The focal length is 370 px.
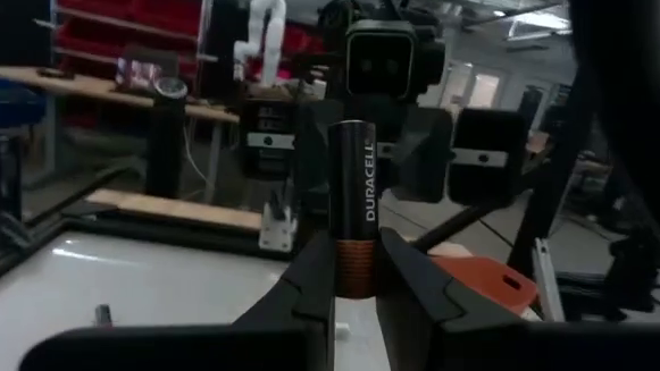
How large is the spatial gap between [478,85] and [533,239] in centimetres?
473.6

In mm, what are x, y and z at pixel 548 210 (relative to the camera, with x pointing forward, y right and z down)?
(607, 357, 41)

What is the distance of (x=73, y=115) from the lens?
9.950 ft

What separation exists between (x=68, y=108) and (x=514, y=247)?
11.647ft

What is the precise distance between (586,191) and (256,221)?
4700 mm

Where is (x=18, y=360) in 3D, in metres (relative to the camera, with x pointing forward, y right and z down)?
(0.314, -0.275, 0.155)

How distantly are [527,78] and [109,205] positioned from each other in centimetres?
536.3

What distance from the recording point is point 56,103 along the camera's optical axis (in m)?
2.839

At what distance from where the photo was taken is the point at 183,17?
335.4 centimetres

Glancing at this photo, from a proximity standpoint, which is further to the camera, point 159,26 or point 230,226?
point 159,26

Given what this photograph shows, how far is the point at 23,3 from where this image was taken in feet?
10.755

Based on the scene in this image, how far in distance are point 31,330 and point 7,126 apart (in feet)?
11.059

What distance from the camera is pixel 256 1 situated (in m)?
2.478

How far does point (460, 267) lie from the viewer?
23.12 inches

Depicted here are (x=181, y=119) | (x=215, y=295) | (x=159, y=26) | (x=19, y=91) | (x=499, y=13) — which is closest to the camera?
(x=215, y=295)

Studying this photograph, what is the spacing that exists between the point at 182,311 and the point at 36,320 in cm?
13.9

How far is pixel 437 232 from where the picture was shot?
61.1 cm

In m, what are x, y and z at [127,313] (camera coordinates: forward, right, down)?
(0.397, -0.224, 0.142)

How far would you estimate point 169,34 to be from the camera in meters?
3.356

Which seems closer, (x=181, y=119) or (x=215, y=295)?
(x=215, y=295)

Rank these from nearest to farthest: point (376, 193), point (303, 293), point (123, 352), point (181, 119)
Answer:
point (123, 352), point (303, 293), point (376, 193), point (181, 119)

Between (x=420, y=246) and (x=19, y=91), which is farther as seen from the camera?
(x=19, y=91)

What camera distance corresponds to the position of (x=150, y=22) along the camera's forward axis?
3.322 m
